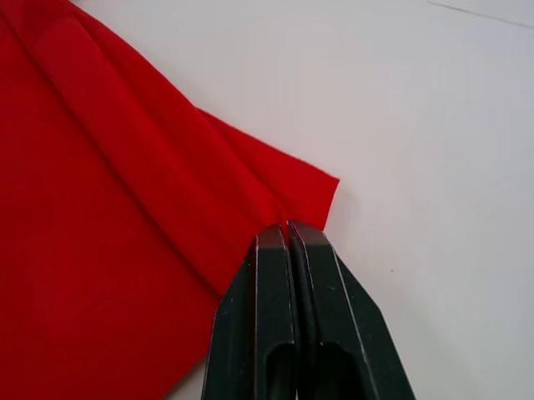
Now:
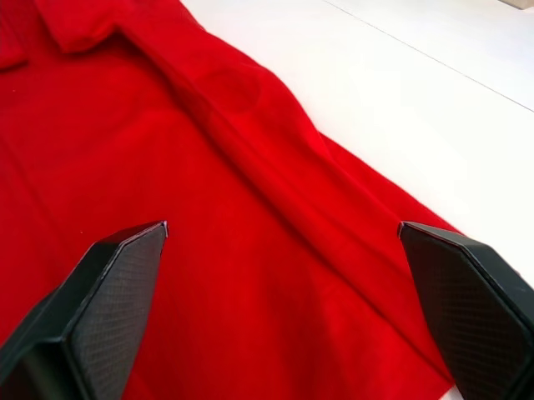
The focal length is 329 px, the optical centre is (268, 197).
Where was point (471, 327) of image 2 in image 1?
on the gripper
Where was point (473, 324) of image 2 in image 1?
on the gripper
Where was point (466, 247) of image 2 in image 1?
on the gripper
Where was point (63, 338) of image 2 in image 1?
on the gripper
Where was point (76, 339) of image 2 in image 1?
on the gripper
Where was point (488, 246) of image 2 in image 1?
on the gripper
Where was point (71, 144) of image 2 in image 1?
out of view
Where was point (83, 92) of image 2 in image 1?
out of view
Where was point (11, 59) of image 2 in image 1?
out of view
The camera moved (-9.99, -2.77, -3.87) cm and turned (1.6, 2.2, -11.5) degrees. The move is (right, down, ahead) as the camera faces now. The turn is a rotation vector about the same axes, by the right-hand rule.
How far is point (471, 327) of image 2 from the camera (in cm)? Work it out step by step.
Same point in image 1: it moves with the camera, so can't triangulate
Estimated depth ~ 6.6 cm
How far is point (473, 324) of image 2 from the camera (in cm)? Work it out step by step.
Same point in image 1: it moves with the camera, so can't triangulate
Estimated depth ~ 6.6 cm
